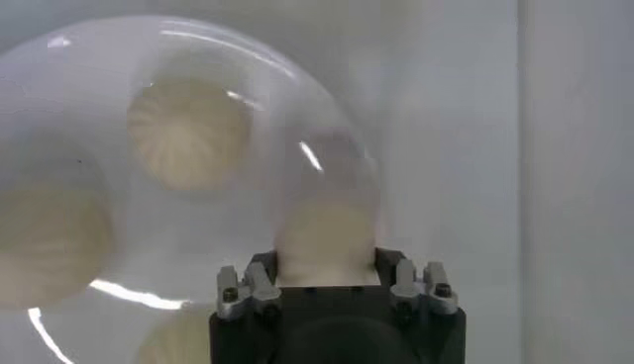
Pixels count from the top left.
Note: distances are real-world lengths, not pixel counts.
The spot at pixel 233,338 lies at a distance from the spot at pixel 48,241 of about six inches.
The spot at pixel 573,244 lies at a distance from the spot at pixel 285,238 of about ten inches.
The spot at pixel 473,84 lies at a distance from the spot at pixel 558,220 of about six inches.
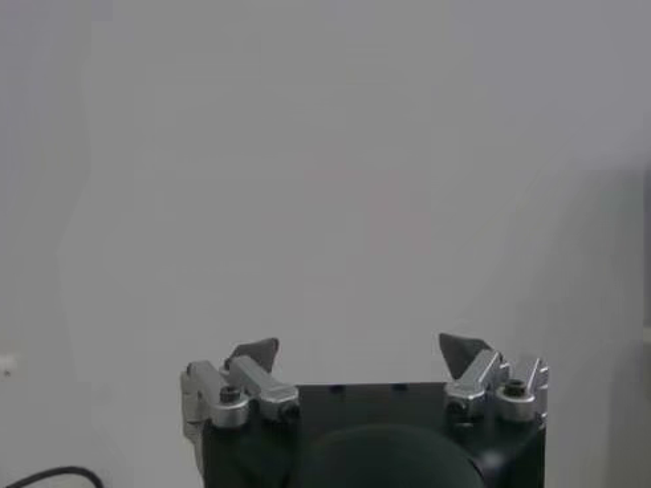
The spot at pixel 496,220 lies at a distance from the spot at pixel 206,283 of about fourteen inches.
The spot at pixel 112,228 lies at a distance from the spot at pixel 382,32 of about fifteen inches.
The spot at pixel 52,291 lies at a distance from the spot at pixel 618,374 of about twenty-six inches.
